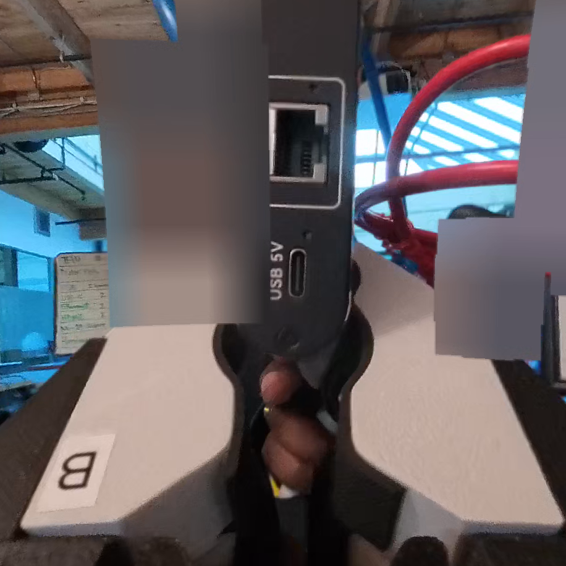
**Question:** Along the viewing direction, how far away is the spot at pixel (494, 170), in mm? Just the number.
**Answer:** 100

**Question:** Where along the depth axis is the spot at pixel (546, 478), counting from the camera, in mm? Just the number.
**Answer:** 66

**Question:** Which sits closer to the camera, the spot at pixel (335, 173) or the spot at pixel (397, 206), in this frame?
**Answer:** spot at pixel (335, 173)

**Question:** Depth of the spot at pixel (211, 445) from the viewer, in mm? Just the number.
**Answer:** 73

